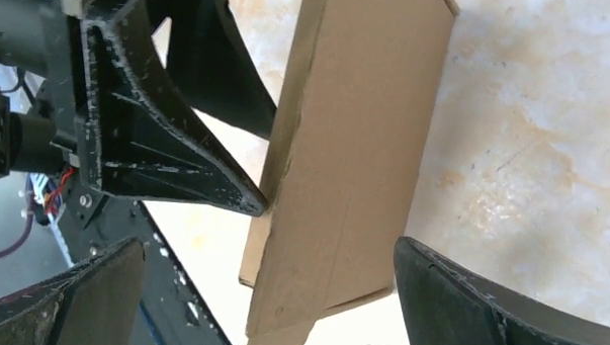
Operator: What is the distance between the surface at (370, 268) and the surface at (172, 120), measured point to point (centimeters)?
Robot: Roughly 13.9 centimetres.
Operator: Is the camera closer to the surface at (370, 268) than to the surface at (408, 296)?
Robot: No.
Operator: The surface at (537, 95) from the surface at (333, 57), distance (centimeters)?
Robot: Roughly 13.7 centimetres.
